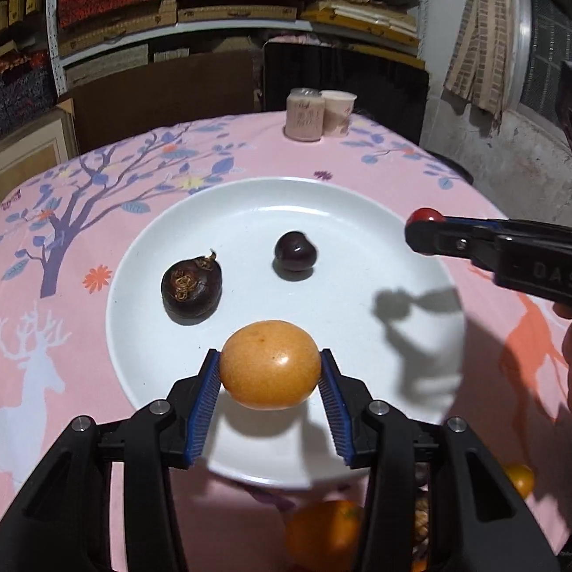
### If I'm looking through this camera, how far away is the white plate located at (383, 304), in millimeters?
Around 200 millimeters.

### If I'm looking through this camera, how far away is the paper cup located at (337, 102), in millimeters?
Around 379 millimeters.

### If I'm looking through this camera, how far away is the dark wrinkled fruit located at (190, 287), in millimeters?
Around 176 millimeters.

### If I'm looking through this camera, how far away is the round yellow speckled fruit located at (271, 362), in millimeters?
Around 101 millimeters.

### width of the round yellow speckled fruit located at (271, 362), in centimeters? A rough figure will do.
Around 4 centimeters.

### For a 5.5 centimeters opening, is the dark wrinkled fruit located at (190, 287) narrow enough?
Yes.

